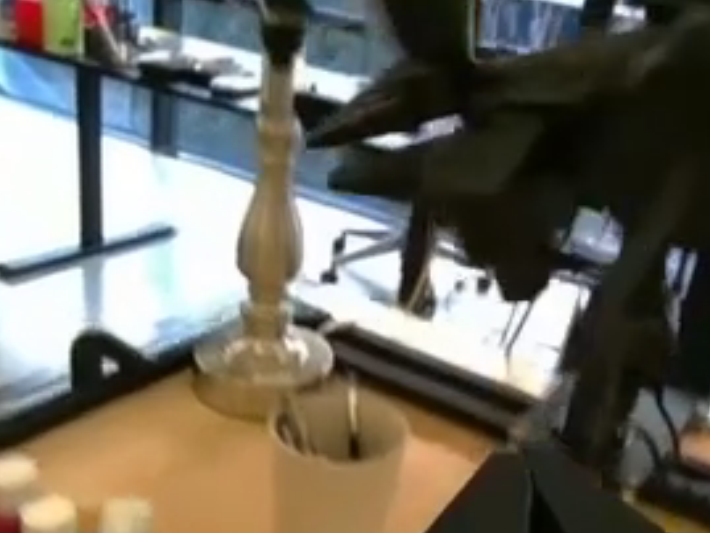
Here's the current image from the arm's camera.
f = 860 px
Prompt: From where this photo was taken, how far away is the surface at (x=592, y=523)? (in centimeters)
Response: 8.0

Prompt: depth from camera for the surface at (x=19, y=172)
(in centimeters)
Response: 392.5

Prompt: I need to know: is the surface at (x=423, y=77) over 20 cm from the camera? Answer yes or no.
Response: yes

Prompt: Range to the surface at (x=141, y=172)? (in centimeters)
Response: 416.6

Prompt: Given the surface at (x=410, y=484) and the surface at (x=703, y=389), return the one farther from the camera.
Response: surface at (x=703, y=389)

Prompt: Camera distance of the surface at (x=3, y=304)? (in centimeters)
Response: 275.4

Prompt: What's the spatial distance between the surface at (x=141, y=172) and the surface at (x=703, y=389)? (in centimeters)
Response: 347.4

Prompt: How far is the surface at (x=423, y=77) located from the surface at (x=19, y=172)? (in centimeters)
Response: 386.4

